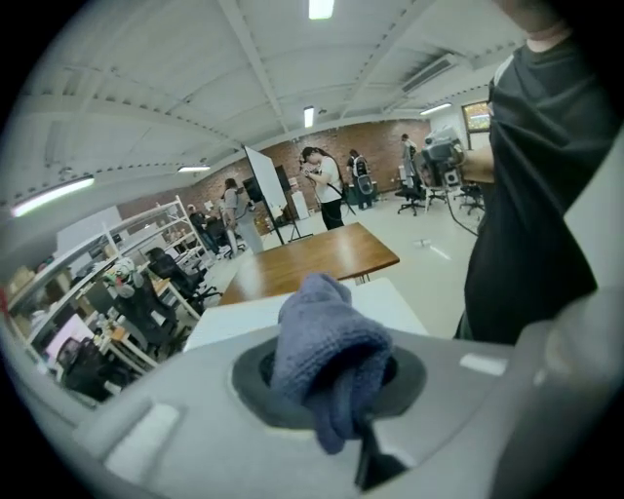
Which of these two is further from the camera: point [403, 224], point [286, 290]?
Answer: Point [403, 224]
Which of these two is further from the camera: point [252, 124], point [319, 183]?
Answer: Point [252, 124]
Which of these two is further from the camera: point [448, 308], point [298, 175]?
Answer: Point [298, 175]
What's the camera depth reading for point [353, 136]? Measure in centimetres.
Answer: About 371 cm
Estimate the distance that separates point [252, 124] and point [298, 175]. Measure in centimetres.
Answer: About 187 cm
What's the length of the vector from point [448, 308] to point [403, 224]? Measure in centimetres.
Answer: About 168 cm
